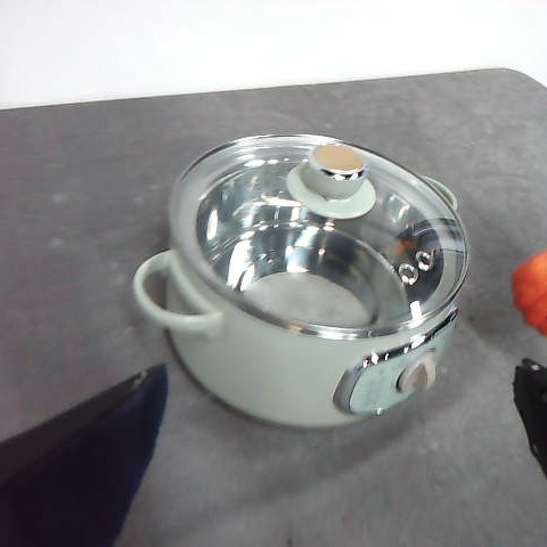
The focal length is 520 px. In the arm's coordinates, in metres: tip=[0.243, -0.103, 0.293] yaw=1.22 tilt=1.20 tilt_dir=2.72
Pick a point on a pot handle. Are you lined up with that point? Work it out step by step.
Pot handle: pixel (196, 324)
Where the gripper would land if lowered straight down: below the picture
Error right in the picture ≈ -0.070 m
Error up in the picture ≈ 0.153 m
Picture right, in the arm's axes = (cos(yaw), sin(yaw)) = (cos(1.22), sin(1.22)) = (0.344, 0.939)
Picture up, in the arm's axes = (-sin(yaw), cos(yaw)) = (-0.939, 0.344)
Move = error right × picture right + error up × picture up = -0.070 × (0.344, 0.939) + 0.153 × (-0.939, 0.344) = (-0.168, -0.013) m
New position = tip + move = (0.243, -0.103) + (-0.168, -0.013) = (0.075, -0.116) m
Distance to move = √((-0.168)² + (-0.013)²) = 0.169 m
Lined up (within 0.02 m)? 0.169 ≥ 0.02, so no
